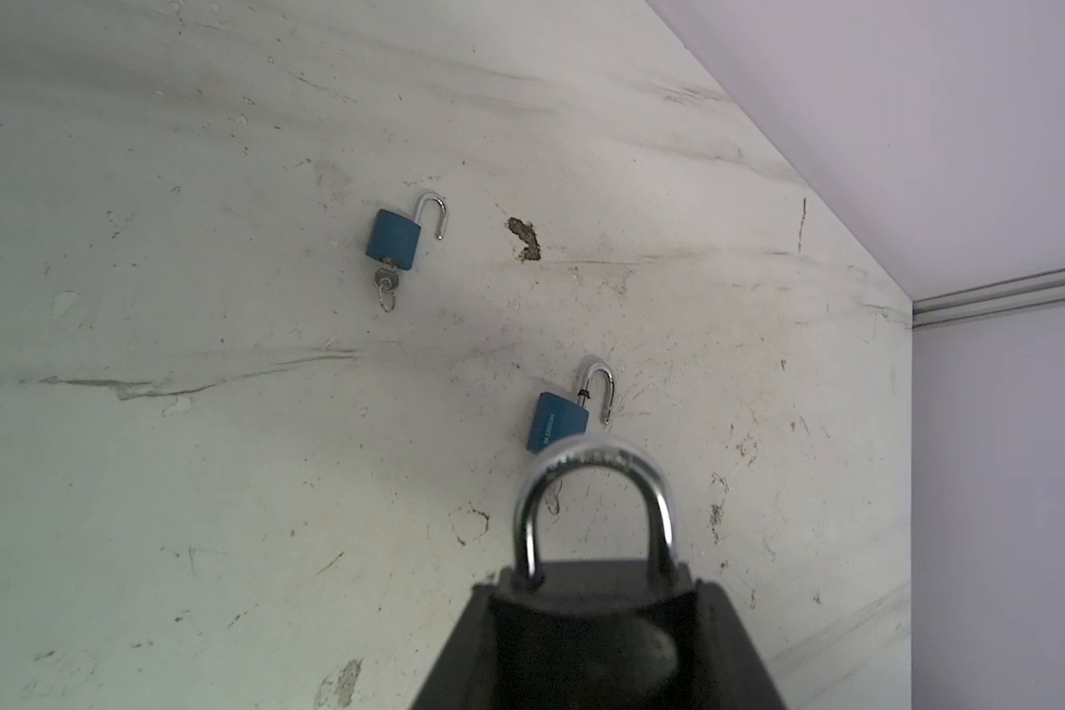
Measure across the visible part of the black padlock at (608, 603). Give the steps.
Real span ≈ 3.1 cm
Edges: (493, 603), (694, 603)
Span in the image = 694 - 493 = 201 px
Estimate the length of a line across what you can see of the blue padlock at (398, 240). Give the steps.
Real span ≈ 6.0 cm
Edges: (374, 275), (433, 192)
Span in the image = sqrt((433 - 374)^2 + (275 - 192)^2) = 102 px
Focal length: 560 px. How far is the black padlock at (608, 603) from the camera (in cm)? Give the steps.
Distance from the camera = focal length * real span / span in the image = 560 * 3.1 / 201 = 8.6 cm
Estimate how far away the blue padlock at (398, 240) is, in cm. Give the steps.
Distance from the camera = focal length * real span / span in the image = 560 * 6.0 / 102 = 32.9 cm
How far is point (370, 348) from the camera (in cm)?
29.5
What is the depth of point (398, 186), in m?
0.322
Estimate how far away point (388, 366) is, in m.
0.299
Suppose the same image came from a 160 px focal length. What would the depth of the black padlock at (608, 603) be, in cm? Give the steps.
Distance from the camera = focal length * real span / span in the image = 160 * 3.1 / 201 = 2.5 cm
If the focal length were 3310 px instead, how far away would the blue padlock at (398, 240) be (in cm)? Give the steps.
Distance from the camera = focal length * real span / span in the image = 3310 * 6.0 / 102 = 194.7 cm
